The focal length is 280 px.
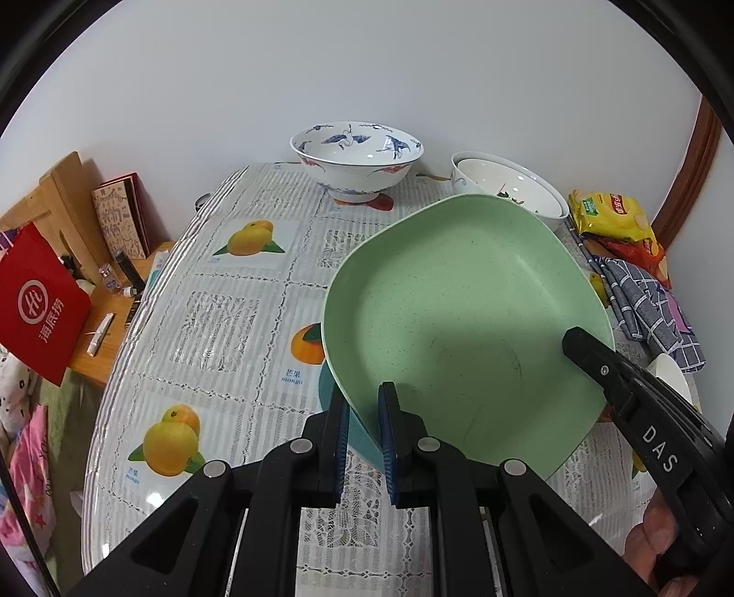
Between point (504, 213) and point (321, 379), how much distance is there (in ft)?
0.582

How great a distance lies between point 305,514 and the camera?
15.9 centimetres

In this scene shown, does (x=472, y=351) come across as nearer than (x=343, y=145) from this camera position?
Yes

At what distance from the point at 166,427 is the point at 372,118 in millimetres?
494

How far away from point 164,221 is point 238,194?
1.124 ft

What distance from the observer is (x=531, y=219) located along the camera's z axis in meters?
0.135

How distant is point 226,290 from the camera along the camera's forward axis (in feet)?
0.865

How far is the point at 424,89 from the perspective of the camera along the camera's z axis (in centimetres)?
32.6

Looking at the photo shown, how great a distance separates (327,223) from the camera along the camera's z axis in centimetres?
33.4

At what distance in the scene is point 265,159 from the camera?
43.5cm

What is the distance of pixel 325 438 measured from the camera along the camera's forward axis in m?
0.082

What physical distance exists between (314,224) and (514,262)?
0.250 meters

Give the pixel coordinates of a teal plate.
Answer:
[363, 443]

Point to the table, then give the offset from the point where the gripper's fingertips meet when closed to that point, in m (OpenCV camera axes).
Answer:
[220, 322], offset (-0.133, -0.032, 0.112)

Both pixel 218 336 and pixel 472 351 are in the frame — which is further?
pixel 218 336

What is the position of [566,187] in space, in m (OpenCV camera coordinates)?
(0.414, -0.269, 0.414)

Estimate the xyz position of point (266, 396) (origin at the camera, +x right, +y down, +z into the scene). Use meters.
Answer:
(-0.075, 0.060, 0.208)

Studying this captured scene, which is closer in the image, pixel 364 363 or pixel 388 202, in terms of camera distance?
pixel 364 363

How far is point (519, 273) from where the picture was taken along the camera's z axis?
0.149 metres
